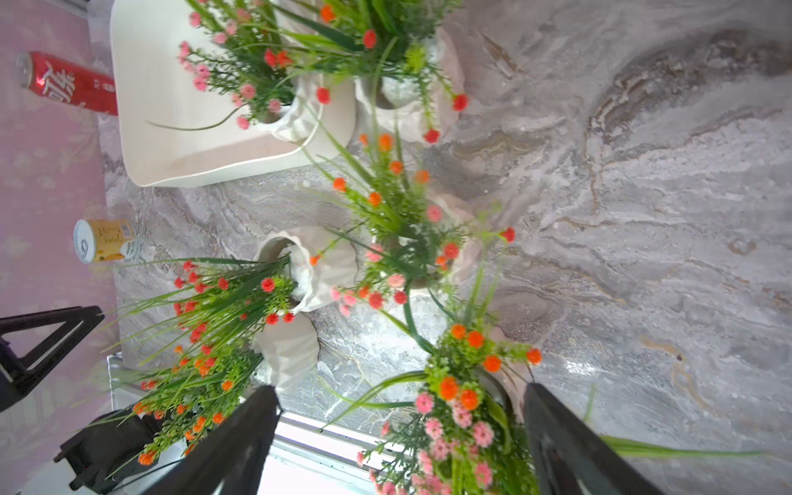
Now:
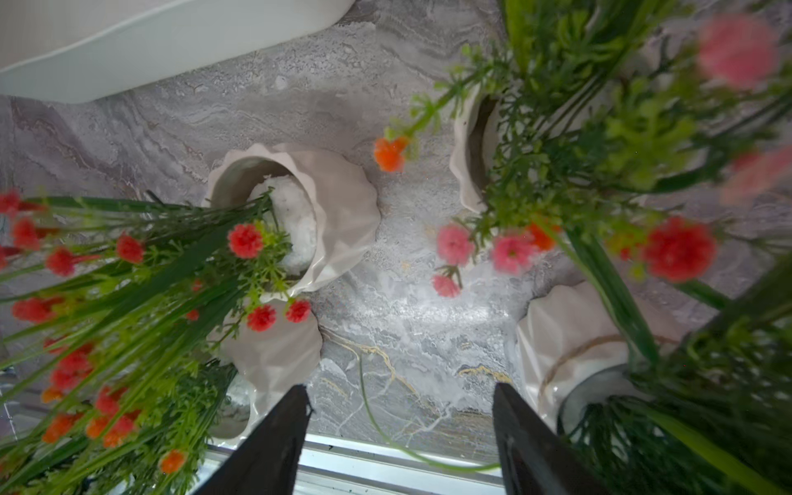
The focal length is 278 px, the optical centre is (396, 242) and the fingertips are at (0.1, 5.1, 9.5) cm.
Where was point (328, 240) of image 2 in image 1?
[314, 283]
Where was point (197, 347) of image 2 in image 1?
[244, 333]
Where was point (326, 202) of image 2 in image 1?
[315, 263]
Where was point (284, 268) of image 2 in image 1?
[291, 296]
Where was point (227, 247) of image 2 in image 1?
[260, 286]
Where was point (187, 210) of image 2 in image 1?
[246, 263]
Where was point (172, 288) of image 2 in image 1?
[236, 302]
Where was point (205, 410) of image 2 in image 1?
[244, 369]
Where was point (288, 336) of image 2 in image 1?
[295, 340]
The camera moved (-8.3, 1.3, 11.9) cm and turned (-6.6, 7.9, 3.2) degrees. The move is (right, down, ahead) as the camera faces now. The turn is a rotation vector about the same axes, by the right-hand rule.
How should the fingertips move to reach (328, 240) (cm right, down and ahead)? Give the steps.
Same point in image 1: (314, 283)
Lens distortion: small
With the camera's turn undone = (314, 283) rotated by (6.6, -7.9, -3.2) degrees = (273, 258)
Parallax in x = 273 - 328 = -55 px
Pixels from centre = 273 - 396 = -123 px
Depth = (focal length * move right - pixels from centre * move ahead) / parallax = (278 * (-8.3) - (-123) * 11.9) / (-55) = (-2307.4 - (-1463.7)) / (-55) = -843.7 / (-55) = 15.3 cm
Right of the camera = (x - centre x) * depth / focal length = (328 - 396) * 15.3 / 278 = -3.7 cm
Down from the camera = (y - centre y) * depth / focal length = (240 - 242) * 15.3 / 278 = -0.1 cm
Offset = (right, down, depth) - fingertips = (-3.7, -0.1, 15.3) - (0.1, 5.1, 9.5) = (-3.8, -5.2, 5.8) cm
Would closing now pinch that exact spot? no
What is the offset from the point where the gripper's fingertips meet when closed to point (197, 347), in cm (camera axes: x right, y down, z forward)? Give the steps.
Same point in image 1: (244, 333)
Lens distortion: small, but non-square pixels can throw off triangulation
Depth ~ 13.1 cm
Right of the camera ~ -9.4 cm
Down from the camera ~ 4.6 cm
Offset = (right, down, depth) - fingertips = (-9.4, 4.6, 13.1) - (0.1, 5.1, 9.5) = (-9.5, -0.5, 3.6) cm
Would closing now pinch that exact spot? no
